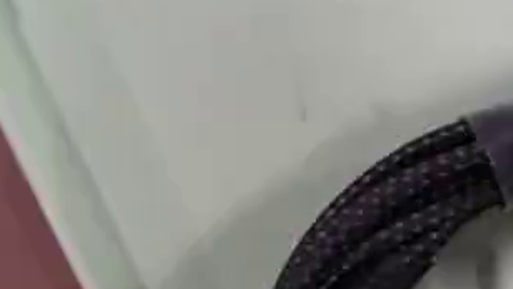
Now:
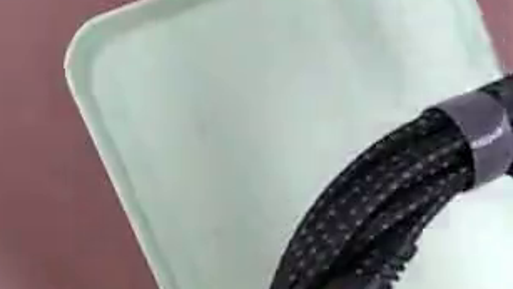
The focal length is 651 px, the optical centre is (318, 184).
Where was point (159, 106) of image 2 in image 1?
[204, 61]
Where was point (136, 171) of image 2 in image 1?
[148, 227]
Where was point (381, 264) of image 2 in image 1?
moved
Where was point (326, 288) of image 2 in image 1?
moved
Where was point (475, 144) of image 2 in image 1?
moved
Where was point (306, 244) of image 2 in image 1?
moved
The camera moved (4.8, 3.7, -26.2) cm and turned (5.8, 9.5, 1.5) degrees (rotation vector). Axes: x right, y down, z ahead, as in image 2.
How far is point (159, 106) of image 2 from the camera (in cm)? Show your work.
Same point in image 1: (204, 61)
Lens distortion: small
With the camera's turn undone = (204, 61) rotated by (-5.8, -9.5, -1.5) degrees = (88, 129)
Disparity in x = 88 - 159 = -71 px
Pixels from centre = 88 - 318 = -230 px
Depth = (focal length × move right - pixels from centre × move ahead) / disparity = (651 × 4.8 - (-230) × (-26.2)) / (-71) = (3124.8 - 6026) / (-71) = -2901.2 / (-71) = 40.9 cm
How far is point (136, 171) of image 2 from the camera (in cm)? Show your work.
Same point in image 1: (148, 227)
Lens distortion: small
With the camera's turn undone = (148, 227) rotated by (-5.8, -9.5, -1.5) degrees = (25, 305)
Disparity in y = 305 - 171 = 134 px
Pixels from centre = 305 - 184 = 121 px
Depth = (focal length × move down - pixels from centre × move ahead) / disparity = (651 × 3.7 - 121 × (-26.2)) / 134 = (2408.7 - (-3170.2)) / 134 = 5578.9 / 134 = 41.6 cm
